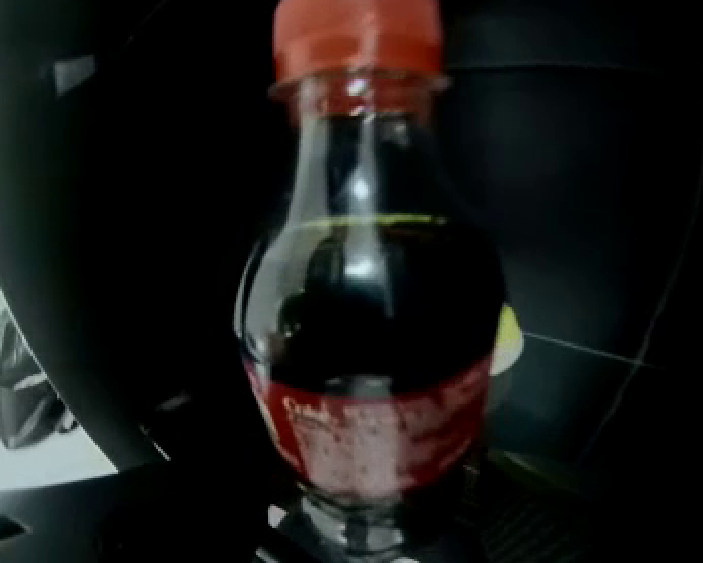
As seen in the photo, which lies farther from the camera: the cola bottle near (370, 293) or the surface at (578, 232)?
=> The surface at (578, 232).
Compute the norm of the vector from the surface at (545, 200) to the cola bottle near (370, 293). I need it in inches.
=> It comes to 8.4 in.
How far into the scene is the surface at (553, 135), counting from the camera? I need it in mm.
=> Roughly 182 mm from the viewpoint.
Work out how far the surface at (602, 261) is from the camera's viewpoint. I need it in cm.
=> Somewhere near 18.3 cm.
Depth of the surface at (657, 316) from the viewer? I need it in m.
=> About 0.161 m from the camera.
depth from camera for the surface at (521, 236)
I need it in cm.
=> It's roughly 22.0 cm from the lens.
